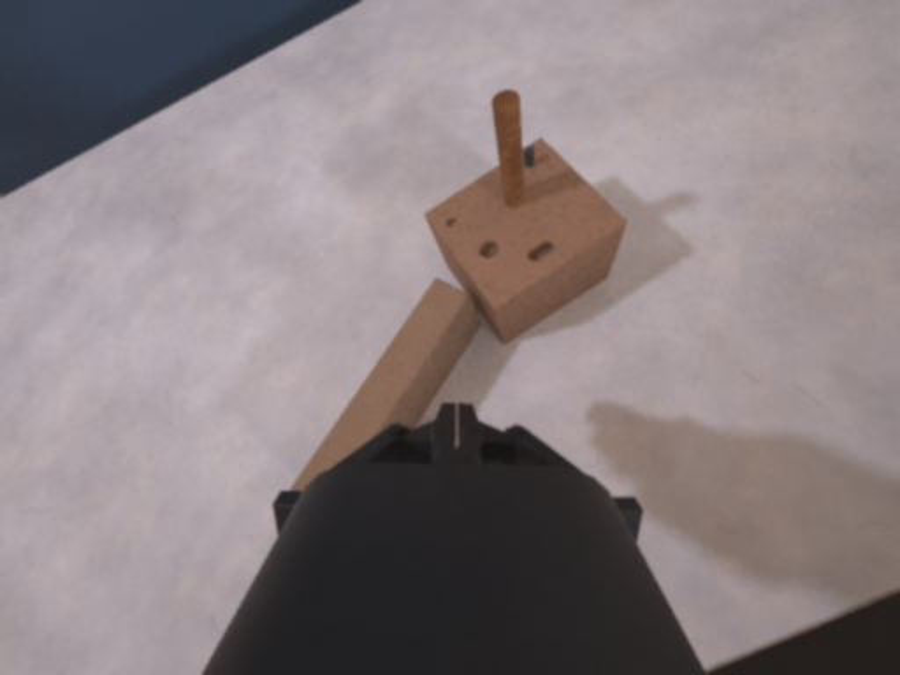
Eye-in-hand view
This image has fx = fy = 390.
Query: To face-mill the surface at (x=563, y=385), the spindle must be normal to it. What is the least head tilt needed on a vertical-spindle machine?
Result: 0°
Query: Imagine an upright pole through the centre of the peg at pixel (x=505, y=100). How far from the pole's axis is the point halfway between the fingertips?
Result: 0.12 m
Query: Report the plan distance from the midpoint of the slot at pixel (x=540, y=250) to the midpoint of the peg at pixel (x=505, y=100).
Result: 0.03 m
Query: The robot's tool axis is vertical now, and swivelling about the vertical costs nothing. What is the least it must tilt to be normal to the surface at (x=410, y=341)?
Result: 0°
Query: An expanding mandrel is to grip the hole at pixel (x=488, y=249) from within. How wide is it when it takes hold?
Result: 0.01 m
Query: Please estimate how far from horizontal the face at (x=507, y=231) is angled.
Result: 0°
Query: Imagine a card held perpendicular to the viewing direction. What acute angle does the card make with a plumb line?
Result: 68°
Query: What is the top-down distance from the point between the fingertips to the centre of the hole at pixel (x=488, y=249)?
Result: 0.09 m
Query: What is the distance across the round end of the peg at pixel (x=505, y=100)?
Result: 0.01 m
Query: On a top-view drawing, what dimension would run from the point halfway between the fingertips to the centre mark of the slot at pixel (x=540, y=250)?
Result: 0.09 m
